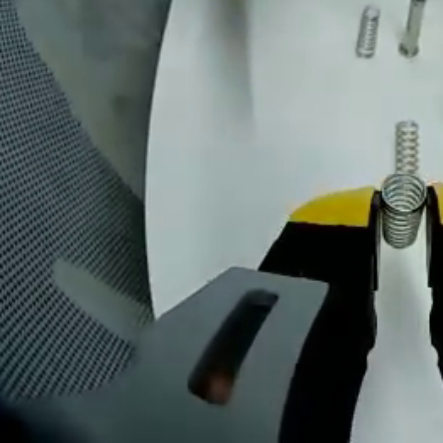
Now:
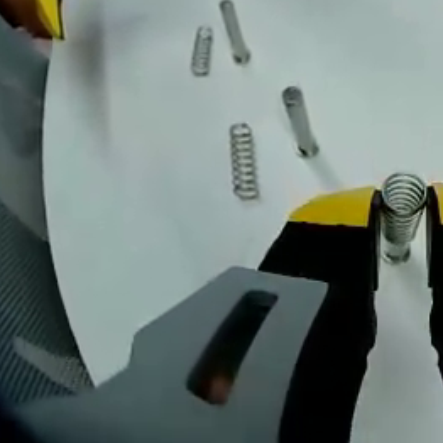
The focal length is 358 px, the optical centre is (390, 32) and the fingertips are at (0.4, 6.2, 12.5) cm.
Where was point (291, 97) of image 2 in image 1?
out of view
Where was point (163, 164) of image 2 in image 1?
[312, 143]
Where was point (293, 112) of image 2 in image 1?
out of view
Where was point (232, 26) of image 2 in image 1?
[415, 20]
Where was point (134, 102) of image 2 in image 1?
[280, 67]
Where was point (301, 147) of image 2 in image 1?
out of view
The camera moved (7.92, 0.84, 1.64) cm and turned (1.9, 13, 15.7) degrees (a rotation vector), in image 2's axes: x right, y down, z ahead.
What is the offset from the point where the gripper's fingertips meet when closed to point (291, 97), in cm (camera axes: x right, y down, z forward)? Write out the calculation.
In image 1: out of view, so can't triangulate
Depth ≈ 19.1 cm
Right of the camera ≈ -5.5 cm
Down from the camera ≈ 3.6 cm
From the fingertips = (right, down, depth) - fingertips = (-5.5, 3.6, 19.1) - (0.4, 6.2, 12.5) = (-5.9, -2.6, 6.6) cm
Between the fingers? no
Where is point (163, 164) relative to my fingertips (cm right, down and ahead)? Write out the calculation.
In image 1: (312, 143)
Lens distortion: too large to triangulate
Depth ≈ 20.4 cm
Right of the camera ≈ -16.1 cm
Down from the camera ≈ 9.4 cm
From the fingertips = (right, down, depth) - fingertips = (-16.1, 9.4, 20.4) - (0.4, 6.2, 12.5) = (-16.5, 3.2, 7.9) cm
Between the fingers? no
